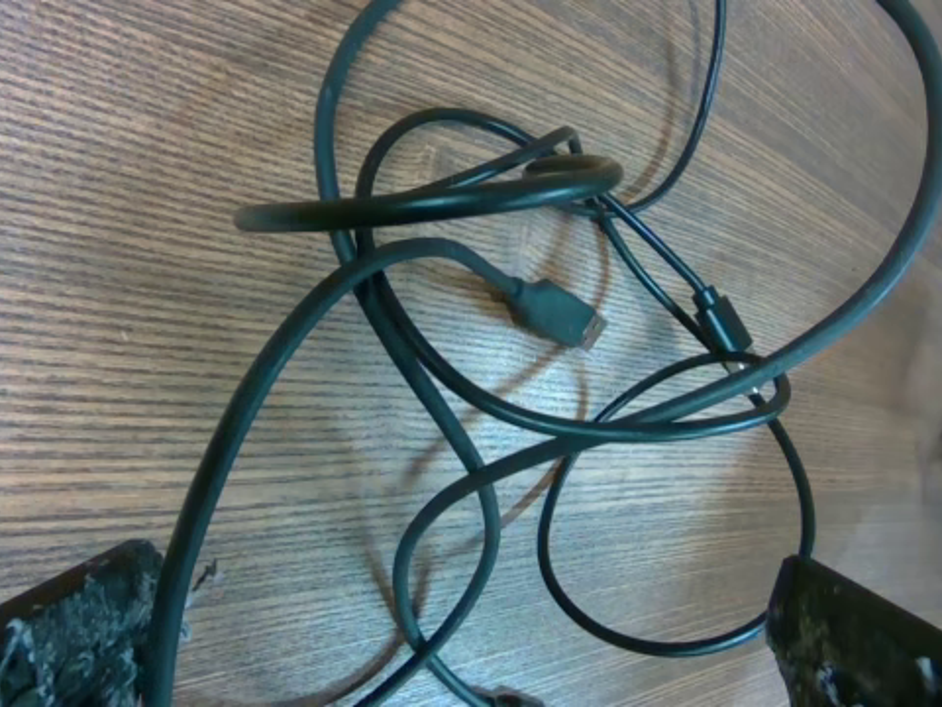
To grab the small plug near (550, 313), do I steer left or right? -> Right.
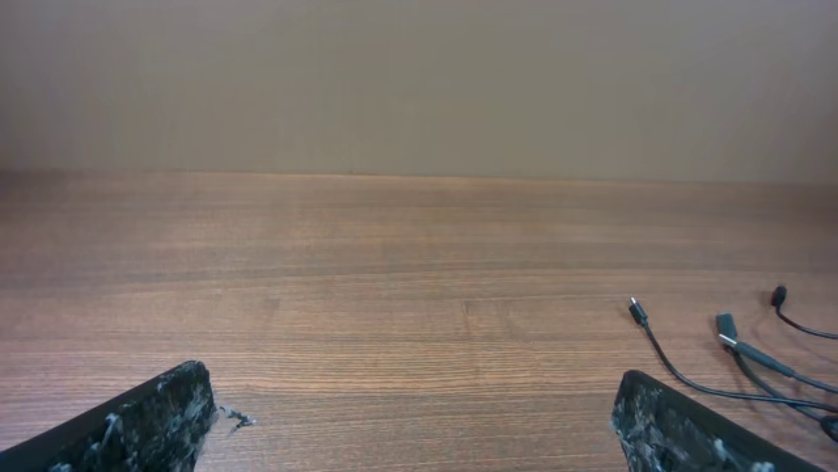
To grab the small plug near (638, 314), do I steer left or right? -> Right.
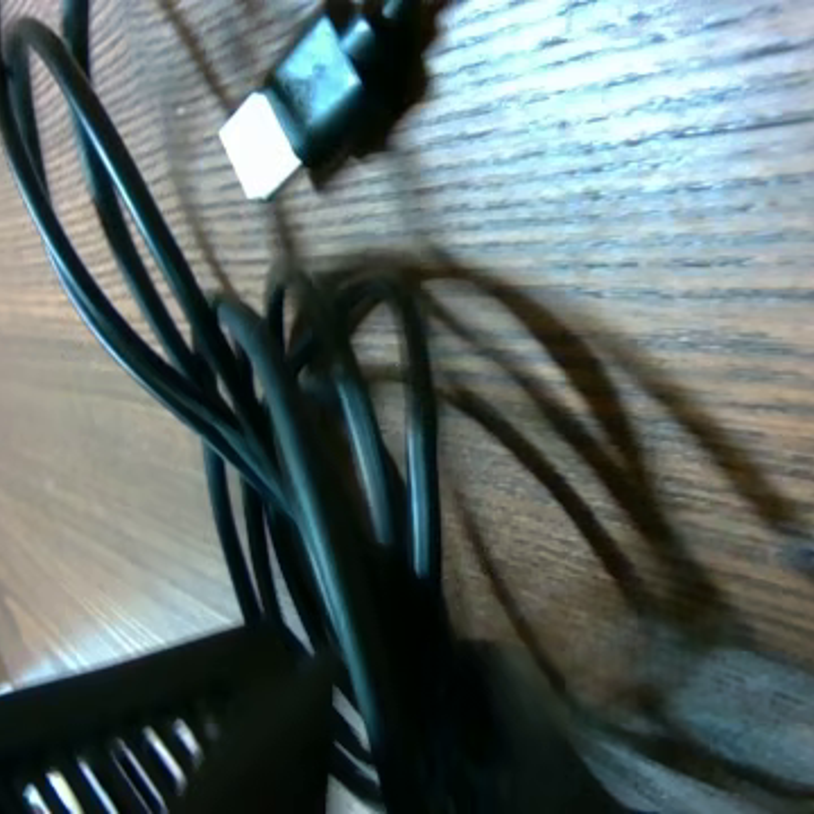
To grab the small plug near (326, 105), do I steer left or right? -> Left.
